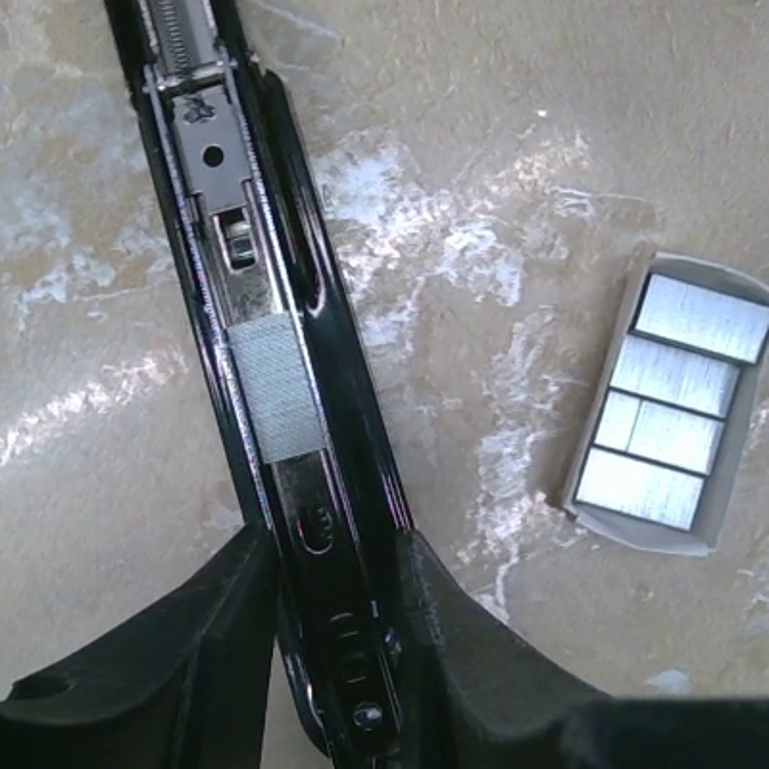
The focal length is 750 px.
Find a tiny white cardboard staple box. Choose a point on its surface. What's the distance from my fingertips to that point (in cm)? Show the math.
Where the fingertips would meet: at (336, 547), depth ~ 14.8 cm
Tiny white cardboard staple box: at (696, 322), depth ~ 15.3 cm
Forward = object depth - fingertip depth = 15.3 - 14.8 = 0.5 cm
Right of the fingertips ~ 7.4 cm
Down from the fingertips ~ -4.5 cm
Distance = sqrt(forward**2 + right**2 + down**2) = sqrt(0.5**2 + 7.4**2 + (-4.5)**2) = 8.7 cm
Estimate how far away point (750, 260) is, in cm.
16.4
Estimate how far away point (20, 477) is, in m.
0.165
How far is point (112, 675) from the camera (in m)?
0.078
